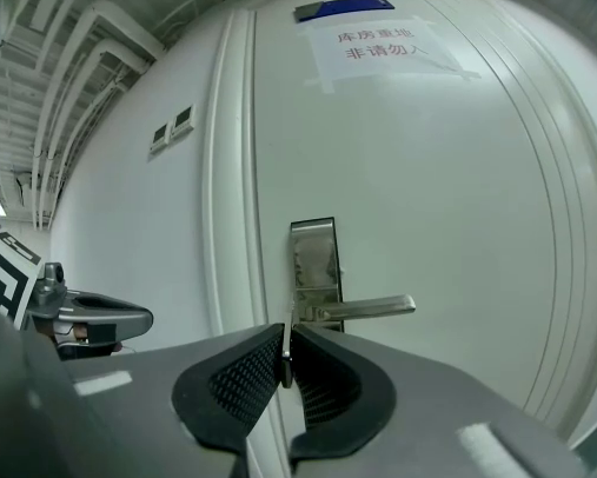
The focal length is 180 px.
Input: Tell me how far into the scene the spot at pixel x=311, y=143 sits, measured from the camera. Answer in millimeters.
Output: approx. 279 mm
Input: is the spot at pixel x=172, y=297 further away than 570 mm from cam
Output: no
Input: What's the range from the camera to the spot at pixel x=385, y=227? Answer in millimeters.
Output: approx. 242 mm
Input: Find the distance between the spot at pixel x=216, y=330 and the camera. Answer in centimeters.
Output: approx. 28.4 cm
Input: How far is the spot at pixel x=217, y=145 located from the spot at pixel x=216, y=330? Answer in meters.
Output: approx. 0.360 m
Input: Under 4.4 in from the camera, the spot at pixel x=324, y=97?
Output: no
